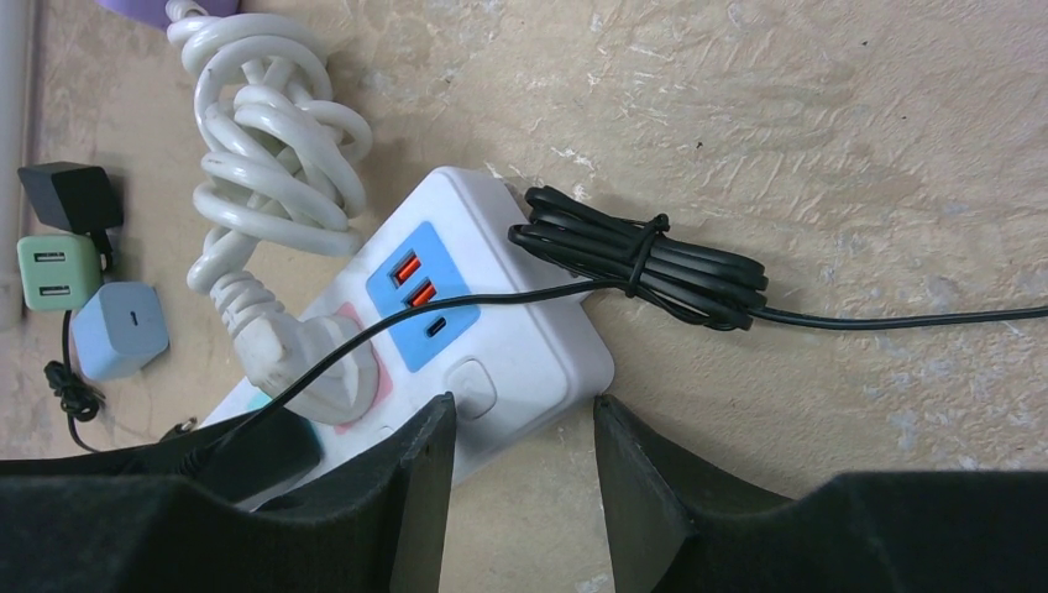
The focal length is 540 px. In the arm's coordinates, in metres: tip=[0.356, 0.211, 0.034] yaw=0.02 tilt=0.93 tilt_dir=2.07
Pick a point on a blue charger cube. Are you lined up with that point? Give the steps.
Blue charger cube: at (121, 339)
Where the gripper would land, going straight down: (527, 398)
Error right in the image ≈ -0.249 m
Error up in the image ≈ 0.005 m
Image right, in the arm's axes = (cos(yaw), sin(yaw)) = (cos(0.02), sin(0.02)) = (1.000, 0.020)
Image up, in the arm's axes = (-sin(yaw), cos(yaw)) = (-0.020, 1.000)
Move = error right × image right + error up × image up = -0.249 × (1.000, 0.020) + 0.005 × (-0.020, 1.000) = (-0.249, 0.000) m
Goal = tip + move = (0.356, 0.211) + (-0.249, 0.000) = (0.107, 0.211) m
Length of the move = √((-0.249)² + 0.000²) = 0.249 m
Lined up (within 0.02 m)? 0.249 ≥ 0.02, so no
